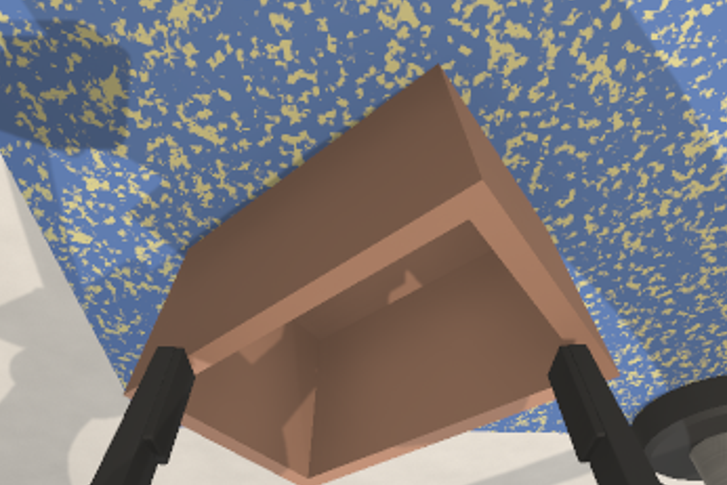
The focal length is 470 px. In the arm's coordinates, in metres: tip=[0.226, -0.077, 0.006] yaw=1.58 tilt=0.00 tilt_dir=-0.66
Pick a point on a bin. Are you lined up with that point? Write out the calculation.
Bin: pixel (389, 330)
Spot straight below the gripper: (368, 212)
Error right in the image ≈ 0.010 m
Error up in the image ≈ -0.052 m
Image right, in the arm's axes = (cos(yaw), sin(yaw)) = (cos(1.58), sin(1.58)) = (-0.009, 1.000)
Image up, in the arm's axes = (-sin(yaw), cos(yaw)) = (-1.000, -0.009)
Move = error right × image right + error up × image up = 0.010 × (-0.009, 1.000) + (-0.052) × (-1.000, -0.009) = (0.052, 0.010) m
New position = tip + move = (0.226, -0.077) + (0.052, 0.010) = (0.278, -0.067) m
Distance to move = √(0.052² + 0.010²) = 0.053 m
Lined up (within 0.02 m)? 0.053 ≥ 0.02, so no
